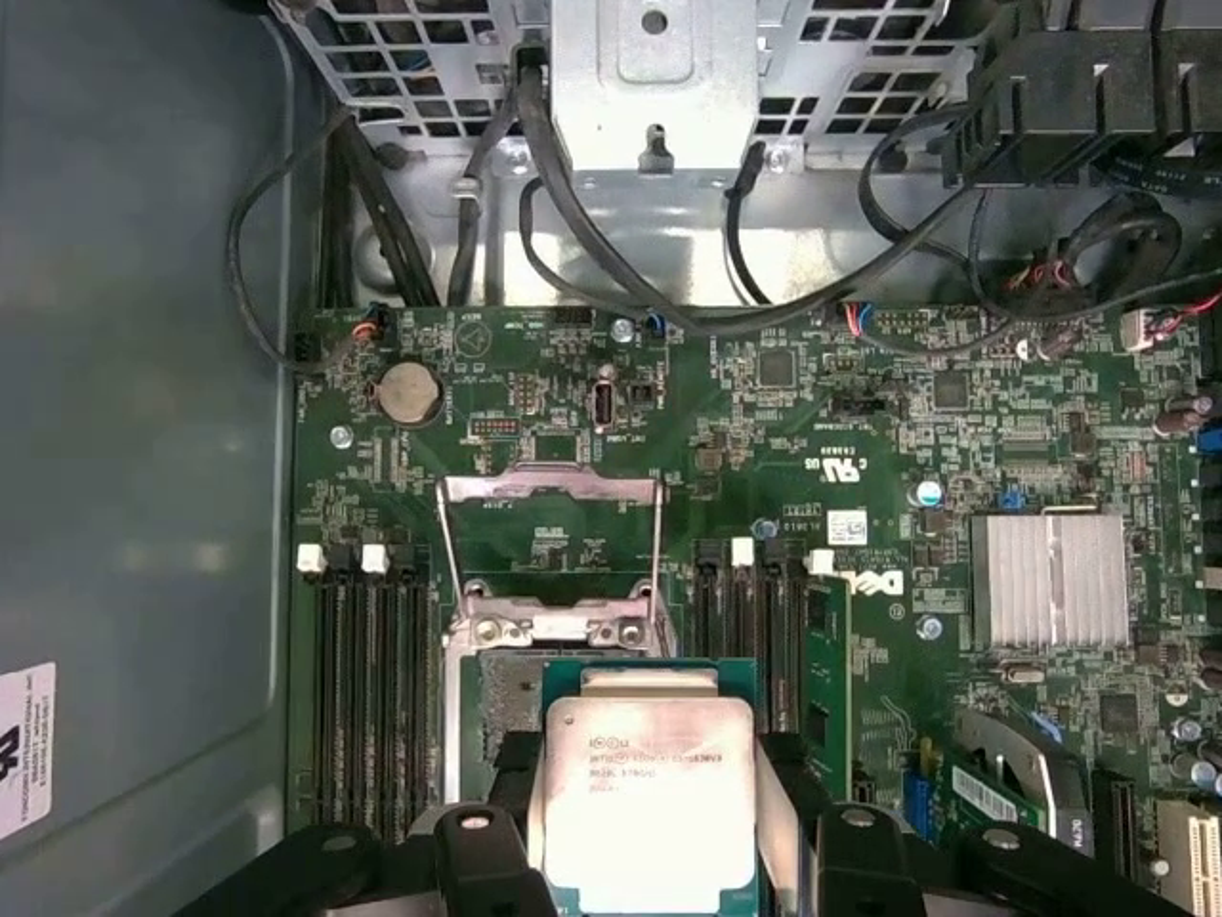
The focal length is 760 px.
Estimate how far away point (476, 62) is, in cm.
22.3
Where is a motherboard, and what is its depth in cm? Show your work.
Pixel: (821, 507)
Opposite edges: (298, 578), (1202, 606)
Span in pixels = sqrt((1202 - 298)^2 + (606 - 578)^2) = 904 px
Actual span: about 29.3 cm
Distance = focal length * actual span / span in pixels = 760 * 29.3 / 904 = 24.6 cm
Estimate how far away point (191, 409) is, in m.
0.199
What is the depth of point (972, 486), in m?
0.249
